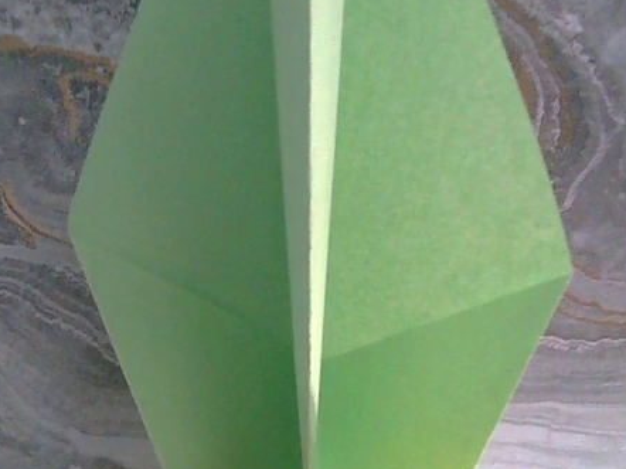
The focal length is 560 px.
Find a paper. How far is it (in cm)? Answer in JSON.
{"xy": [276, 238], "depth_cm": 7.3}
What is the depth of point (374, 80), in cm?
7.5
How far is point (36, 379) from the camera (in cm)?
10.6
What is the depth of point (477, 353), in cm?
8.3
